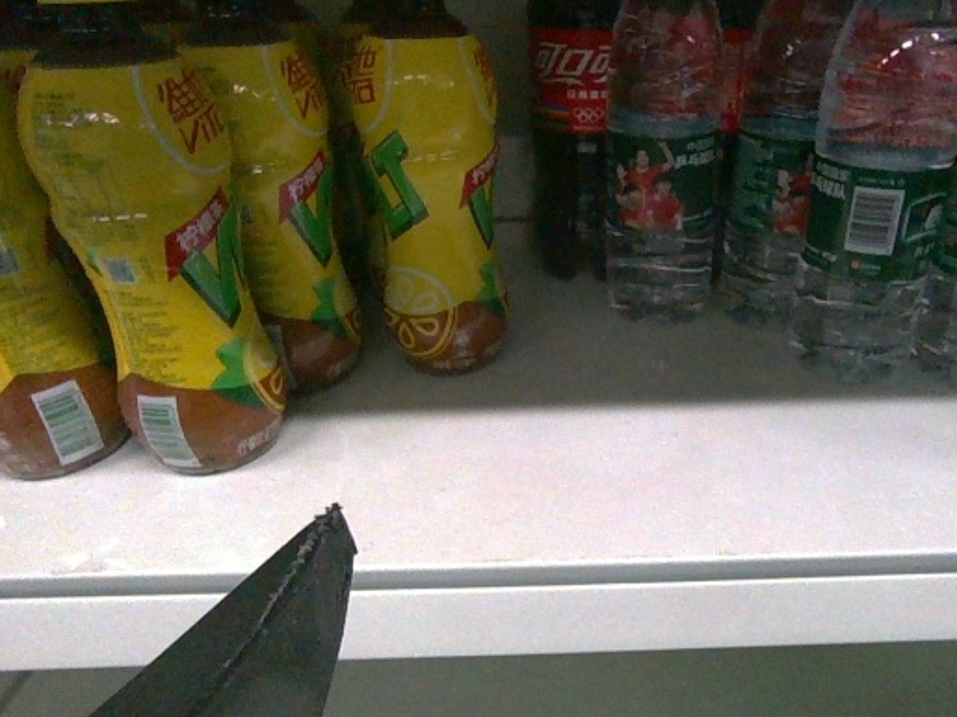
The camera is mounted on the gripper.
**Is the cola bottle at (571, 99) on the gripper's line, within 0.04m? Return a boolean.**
True

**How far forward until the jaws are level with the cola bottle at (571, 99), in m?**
0.397m.

